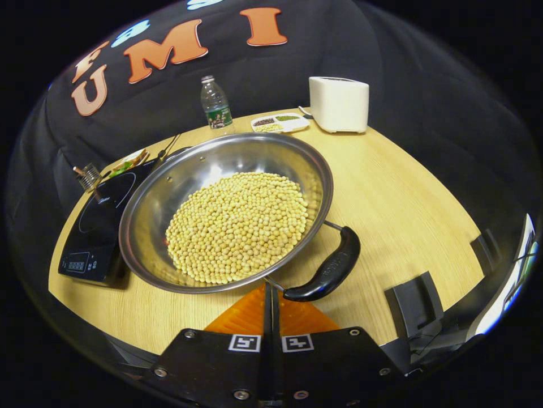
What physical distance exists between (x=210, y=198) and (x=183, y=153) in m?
0.100

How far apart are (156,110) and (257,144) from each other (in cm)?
61.9

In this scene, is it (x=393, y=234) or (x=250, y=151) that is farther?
(x=250, y=151)

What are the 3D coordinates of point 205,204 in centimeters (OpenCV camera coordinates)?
(-9.5, 0.1, 24.8)

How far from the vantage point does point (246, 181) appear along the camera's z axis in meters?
0.267

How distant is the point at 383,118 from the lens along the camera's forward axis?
2.220 ft

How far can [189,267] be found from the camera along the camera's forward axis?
0.583 feet

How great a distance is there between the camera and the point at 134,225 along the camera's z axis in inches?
7.17

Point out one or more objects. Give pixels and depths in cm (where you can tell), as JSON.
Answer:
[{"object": "white toaster", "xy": [339, 103], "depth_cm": 33.0}, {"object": "induction cooktop", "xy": [96, 226]}, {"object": "light wooden table", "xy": [399, 198], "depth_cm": 22.8}, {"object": "wide steel pot", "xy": [226, 212], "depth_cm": 23.2}, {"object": "water bottle", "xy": [216, 107]}, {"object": "divided snack tray", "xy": [277, 122], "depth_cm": 46.3}]

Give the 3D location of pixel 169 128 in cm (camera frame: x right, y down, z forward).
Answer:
(-42.7, -36.4, 61.7)

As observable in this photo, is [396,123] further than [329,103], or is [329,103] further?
[396,123]

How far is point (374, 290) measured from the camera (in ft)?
0.471

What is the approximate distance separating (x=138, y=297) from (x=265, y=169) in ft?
0.928

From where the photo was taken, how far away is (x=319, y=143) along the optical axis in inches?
14.76

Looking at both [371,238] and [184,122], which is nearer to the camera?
[371,238]

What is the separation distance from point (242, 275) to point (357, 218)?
0.528ft

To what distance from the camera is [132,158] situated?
42.3 centimetres

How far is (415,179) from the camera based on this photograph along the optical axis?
9.90 inches
